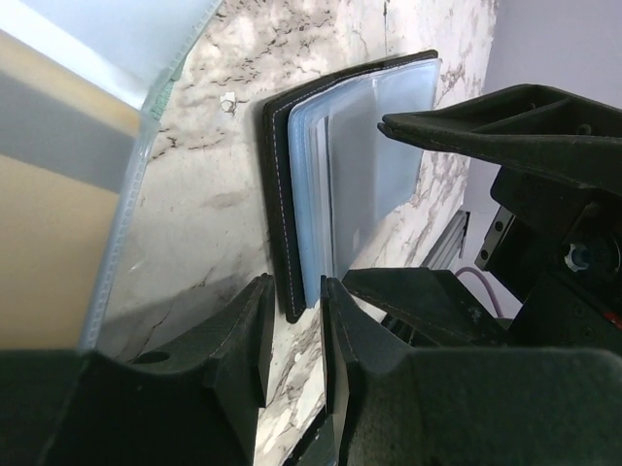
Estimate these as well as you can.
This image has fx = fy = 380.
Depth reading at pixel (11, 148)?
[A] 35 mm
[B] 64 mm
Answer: [B] 64 mm
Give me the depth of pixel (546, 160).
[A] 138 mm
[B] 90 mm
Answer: [A] 138 mm
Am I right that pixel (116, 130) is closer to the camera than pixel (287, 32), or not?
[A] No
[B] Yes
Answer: [B] Yes
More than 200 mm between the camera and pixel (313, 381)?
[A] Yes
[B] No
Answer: [A] Yes
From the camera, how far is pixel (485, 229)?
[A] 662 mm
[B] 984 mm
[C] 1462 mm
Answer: [A] 662 mm
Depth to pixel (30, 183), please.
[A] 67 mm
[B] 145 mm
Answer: [A] 67 mm
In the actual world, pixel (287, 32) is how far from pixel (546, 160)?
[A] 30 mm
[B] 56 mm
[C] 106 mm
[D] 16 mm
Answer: [C] 106 mm
